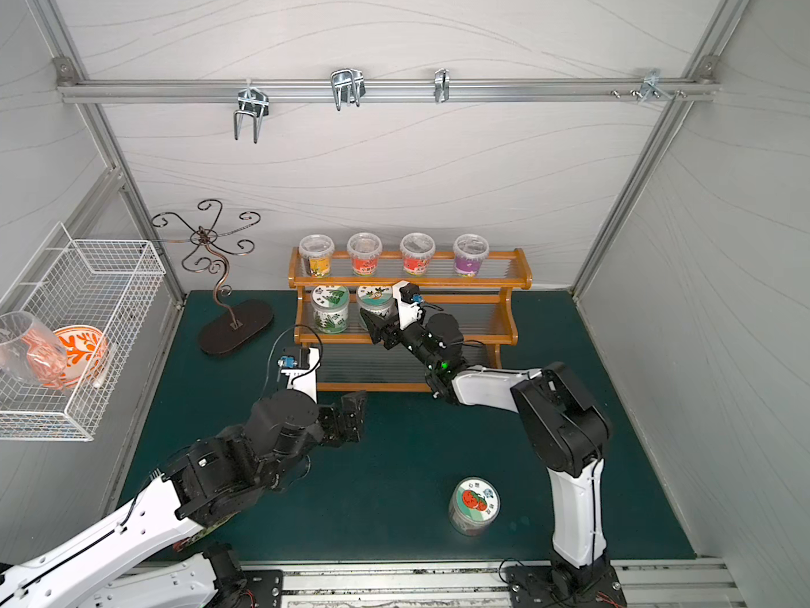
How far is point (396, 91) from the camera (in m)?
0.813
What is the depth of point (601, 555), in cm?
65.5
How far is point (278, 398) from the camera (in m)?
0.483
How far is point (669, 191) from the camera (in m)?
0.924
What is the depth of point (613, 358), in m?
1.139
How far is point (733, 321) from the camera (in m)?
0.760
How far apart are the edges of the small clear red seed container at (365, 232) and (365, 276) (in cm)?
9.0
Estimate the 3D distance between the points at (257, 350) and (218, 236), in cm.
33.1
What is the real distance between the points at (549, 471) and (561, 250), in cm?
77.0
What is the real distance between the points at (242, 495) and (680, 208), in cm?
101.5
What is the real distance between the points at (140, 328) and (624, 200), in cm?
111.5
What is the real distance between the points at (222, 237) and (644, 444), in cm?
107.6
